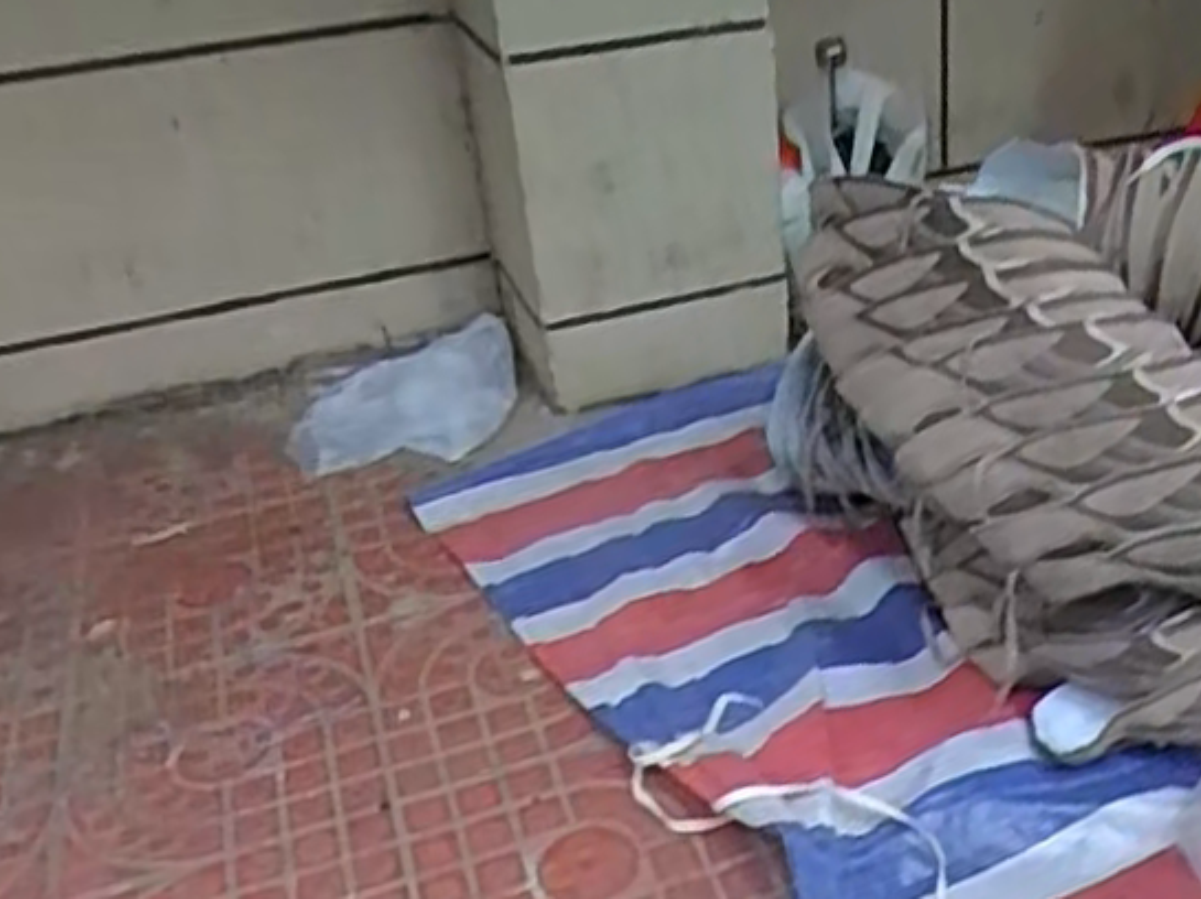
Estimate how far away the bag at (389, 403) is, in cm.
156.7
